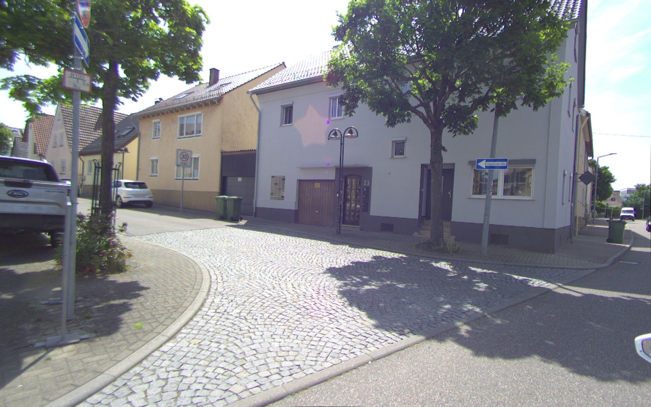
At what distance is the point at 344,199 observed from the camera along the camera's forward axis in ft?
50.0

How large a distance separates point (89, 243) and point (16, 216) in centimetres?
185

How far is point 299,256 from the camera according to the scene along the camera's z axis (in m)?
8.15

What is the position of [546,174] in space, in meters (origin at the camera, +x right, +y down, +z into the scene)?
(6.77, -0.94, 10.34)

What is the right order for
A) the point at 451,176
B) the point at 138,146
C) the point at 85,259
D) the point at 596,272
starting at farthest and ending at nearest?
the point at 138,146 → the point at 451,176 → the point at 596,272 → the point at 85,259

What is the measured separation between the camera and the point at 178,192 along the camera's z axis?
22.0 metres

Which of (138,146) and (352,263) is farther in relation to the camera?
(138,146)

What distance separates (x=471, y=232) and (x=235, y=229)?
829 cm

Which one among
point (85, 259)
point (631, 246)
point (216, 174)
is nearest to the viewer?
point (85, 259)

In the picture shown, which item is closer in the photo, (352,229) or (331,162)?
(352,229)

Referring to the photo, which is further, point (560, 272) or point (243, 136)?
point (243, 136)

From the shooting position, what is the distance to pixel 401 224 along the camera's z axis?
13057 millimetres

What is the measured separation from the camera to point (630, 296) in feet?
19.2

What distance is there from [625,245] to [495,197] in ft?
25.5

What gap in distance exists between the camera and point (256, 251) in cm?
835

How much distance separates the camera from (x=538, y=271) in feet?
25.5

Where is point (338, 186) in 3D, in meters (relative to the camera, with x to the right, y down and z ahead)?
(0.39, -0.68, 12.15)

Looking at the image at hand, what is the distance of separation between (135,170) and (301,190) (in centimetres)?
1626

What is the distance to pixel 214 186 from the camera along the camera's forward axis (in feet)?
65.5

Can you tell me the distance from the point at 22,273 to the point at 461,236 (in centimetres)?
1148

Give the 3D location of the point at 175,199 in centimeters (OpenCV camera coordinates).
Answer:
(-1013, -41, 2218)

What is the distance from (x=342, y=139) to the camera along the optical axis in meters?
14.8

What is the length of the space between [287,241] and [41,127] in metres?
48.7
